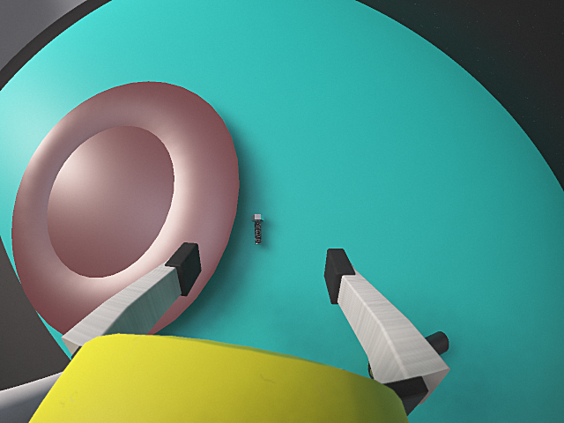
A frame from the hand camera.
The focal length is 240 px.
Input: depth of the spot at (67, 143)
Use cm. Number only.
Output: 16.4
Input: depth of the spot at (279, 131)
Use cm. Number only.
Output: 20.4
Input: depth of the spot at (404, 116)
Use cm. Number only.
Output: 23.7
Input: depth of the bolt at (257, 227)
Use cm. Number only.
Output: 16.8
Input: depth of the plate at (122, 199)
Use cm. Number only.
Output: 16.1
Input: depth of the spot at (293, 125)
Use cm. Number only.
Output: 20.8
